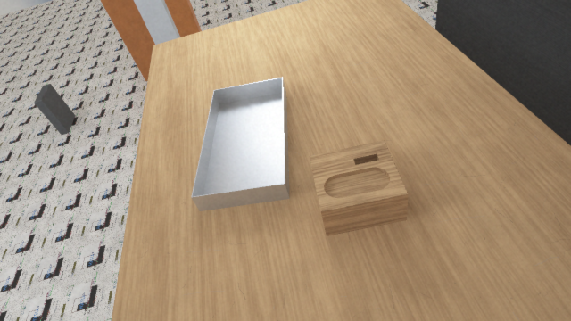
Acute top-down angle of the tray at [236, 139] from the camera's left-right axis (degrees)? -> 89
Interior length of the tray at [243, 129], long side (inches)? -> 11.0
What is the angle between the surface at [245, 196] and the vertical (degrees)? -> 0
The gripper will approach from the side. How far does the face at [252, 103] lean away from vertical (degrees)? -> 90
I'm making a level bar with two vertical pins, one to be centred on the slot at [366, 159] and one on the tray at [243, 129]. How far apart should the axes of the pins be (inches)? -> 9.3
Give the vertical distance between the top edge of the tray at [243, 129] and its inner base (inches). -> 1.4
